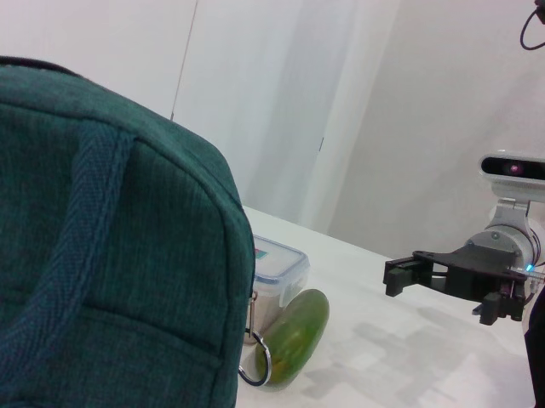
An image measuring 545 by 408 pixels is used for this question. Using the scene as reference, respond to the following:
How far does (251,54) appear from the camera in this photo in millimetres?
935

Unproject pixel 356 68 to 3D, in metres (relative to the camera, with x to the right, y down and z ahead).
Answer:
(0.247, -0.384, 1.446)

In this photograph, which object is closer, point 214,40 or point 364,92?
point 214,40

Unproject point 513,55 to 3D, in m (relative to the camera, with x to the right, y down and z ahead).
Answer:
(0.715, -0.440, 1.525)

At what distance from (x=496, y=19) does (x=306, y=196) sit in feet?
2.512

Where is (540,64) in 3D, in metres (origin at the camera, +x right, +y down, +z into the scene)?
(0.783, -0.409, 1.503)

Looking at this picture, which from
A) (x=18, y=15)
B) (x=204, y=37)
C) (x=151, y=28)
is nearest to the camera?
(x=18, y=15)

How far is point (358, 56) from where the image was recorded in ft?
4.683

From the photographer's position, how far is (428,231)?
161.0 centimetres

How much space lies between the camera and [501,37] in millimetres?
1530

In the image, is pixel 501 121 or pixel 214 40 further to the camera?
pixel 501 121

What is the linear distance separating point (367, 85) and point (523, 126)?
46.6cm

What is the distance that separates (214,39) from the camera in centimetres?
82.1

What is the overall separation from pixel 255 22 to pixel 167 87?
9.41 inches

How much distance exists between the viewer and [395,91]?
5.353 ft

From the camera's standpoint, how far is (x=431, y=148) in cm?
160.3

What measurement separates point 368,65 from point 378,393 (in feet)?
4.063

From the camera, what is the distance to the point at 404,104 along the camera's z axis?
1625mm

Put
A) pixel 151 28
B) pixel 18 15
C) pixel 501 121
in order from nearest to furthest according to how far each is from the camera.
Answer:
pixel 18 15 → pixel 151 28 → pixel 501 121

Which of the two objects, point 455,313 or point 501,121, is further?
point 501,121

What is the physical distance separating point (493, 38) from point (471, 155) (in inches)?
13.56

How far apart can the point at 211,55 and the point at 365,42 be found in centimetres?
73.9

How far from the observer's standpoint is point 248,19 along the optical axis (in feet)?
2.892
